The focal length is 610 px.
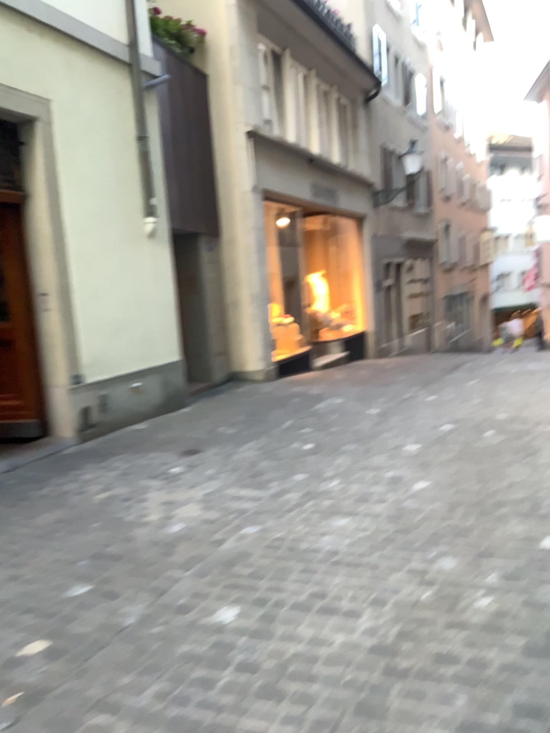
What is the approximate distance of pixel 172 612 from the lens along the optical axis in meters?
2.58

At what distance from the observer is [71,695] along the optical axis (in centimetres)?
210

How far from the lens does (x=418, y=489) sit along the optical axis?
3.91 m

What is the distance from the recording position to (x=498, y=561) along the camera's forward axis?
9.22 feet

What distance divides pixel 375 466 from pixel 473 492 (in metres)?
0.88

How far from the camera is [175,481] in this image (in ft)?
14.4

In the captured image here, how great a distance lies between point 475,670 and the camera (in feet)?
6.71

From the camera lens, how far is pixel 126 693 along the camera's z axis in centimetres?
209

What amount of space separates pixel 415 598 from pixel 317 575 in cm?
48

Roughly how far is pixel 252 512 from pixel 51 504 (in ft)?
4.33

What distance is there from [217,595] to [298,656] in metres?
0.60

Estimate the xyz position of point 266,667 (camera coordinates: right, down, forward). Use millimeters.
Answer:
(-26, 1085, 2156)

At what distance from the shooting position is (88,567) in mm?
3041

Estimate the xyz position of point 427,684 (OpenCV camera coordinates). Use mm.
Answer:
(496, 1055, 1987)

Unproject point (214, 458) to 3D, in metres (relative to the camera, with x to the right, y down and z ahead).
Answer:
(-0.48, 0.81, 4.96)

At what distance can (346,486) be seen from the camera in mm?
4090
